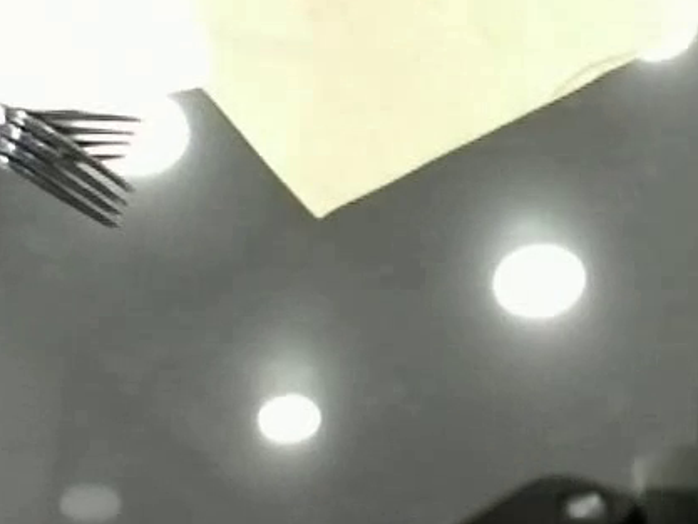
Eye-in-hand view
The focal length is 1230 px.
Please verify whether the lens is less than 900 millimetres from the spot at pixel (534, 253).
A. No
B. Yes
B

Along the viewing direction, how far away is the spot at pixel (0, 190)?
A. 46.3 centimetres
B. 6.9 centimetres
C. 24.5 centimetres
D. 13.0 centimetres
A

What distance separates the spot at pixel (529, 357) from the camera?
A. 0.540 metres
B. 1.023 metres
A

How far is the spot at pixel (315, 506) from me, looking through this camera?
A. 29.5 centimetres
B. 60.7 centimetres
B

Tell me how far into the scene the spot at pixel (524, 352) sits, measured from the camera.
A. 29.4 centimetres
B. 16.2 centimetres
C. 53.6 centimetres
C

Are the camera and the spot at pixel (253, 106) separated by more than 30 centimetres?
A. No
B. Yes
B

